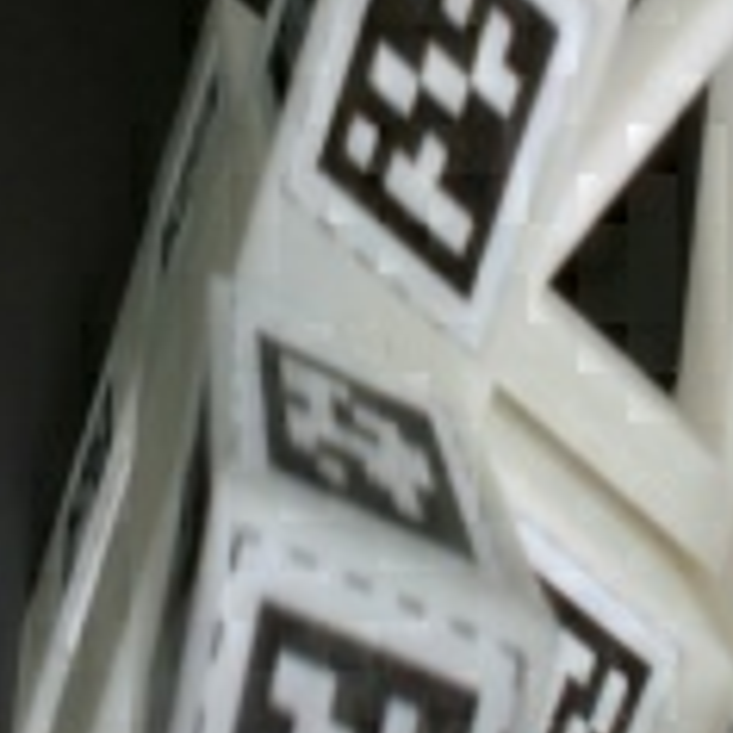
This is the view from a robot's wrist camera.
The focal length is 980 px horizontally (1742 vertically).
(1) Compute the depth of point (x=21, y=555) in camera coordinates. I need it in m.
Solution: Approximately 0.211 m.
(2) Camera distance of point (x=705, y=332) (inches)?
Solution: Approximately 5.2 in.
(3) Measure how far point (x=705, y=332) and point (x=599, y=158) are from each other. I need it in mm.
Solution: Approximately 25 mm.
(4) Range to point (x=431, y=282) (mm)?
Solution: Approximately 107 mm.
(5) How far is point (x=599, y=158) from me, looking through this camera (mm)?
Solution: Approximately 116 mm.
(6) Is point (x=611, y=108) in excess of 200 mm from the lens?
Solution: No.
